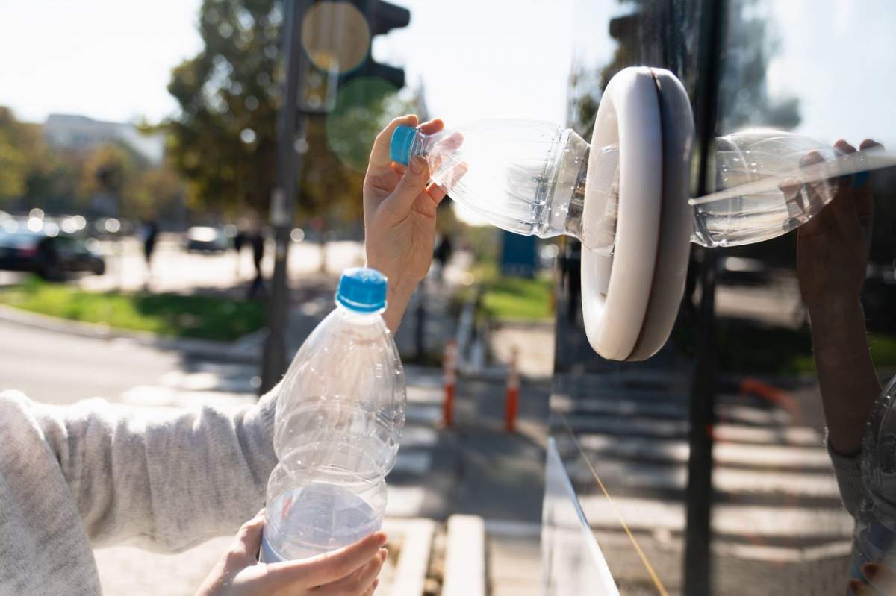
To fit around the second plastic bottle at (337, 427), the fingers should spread 8.6 centimeters.
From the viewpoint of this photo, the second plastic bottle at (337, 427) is 73.6 centimeters away.
